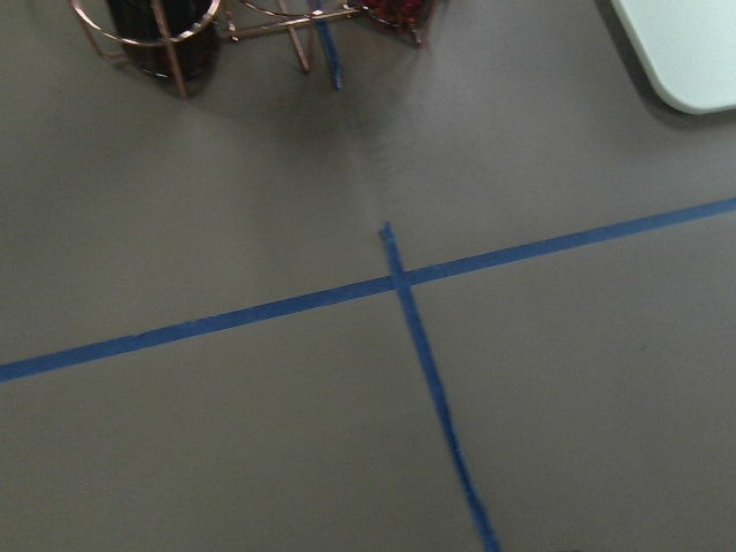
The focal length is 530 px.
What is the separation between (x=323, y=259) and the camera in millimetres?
343

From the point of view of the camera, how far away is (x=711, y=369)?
0.358 m

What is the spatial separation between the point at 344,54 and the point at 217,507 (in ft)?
1.022

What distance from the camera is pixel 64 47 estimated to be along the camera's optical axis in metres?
0.360

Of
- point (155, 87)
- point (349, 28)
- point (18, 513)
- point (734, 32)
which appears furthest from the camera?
point (734, 32)

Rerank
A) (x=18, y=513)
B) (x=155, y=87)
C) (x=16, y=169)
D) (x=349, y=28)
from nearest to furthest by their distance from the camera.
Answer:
(x=18, y=513), (x=16, y=169), (x=155, y=87), (x=349, y=28)

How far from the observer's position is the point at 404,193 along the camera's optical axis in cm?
36.4

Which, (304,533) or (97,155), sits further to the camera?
(97,155)

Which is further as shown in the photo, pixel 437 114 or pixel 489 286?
pixel 437 114

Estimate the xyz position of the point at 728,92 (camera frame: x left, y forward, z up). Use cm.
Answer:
(-28.5, 42.1, 14.8)

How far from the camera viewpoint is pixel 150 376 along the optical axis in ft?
1.012

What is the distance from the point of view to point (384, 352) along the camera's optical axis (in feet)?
1.086

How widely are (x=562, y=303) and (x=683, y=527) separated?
0.153m

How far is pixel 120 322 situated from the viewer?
0.315 m

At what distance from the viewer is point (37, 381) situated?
30.0cm

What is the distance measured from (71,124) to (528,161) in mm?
310

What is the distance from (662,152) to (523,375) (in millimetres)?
209

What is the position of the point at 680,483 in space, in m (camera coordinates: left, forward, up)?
(-0.195, 0.333, -0.128)

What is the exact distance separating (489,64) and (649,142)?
0.439 ft

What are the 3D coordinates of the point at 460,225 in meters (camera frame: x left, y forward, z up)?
(-0.062, 0.363, 0.036)

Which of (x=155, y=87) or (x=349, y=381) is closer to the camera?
(x=349, y=381)

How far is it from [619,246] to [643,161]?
75 mm

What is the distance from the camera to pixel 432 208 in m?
0.364
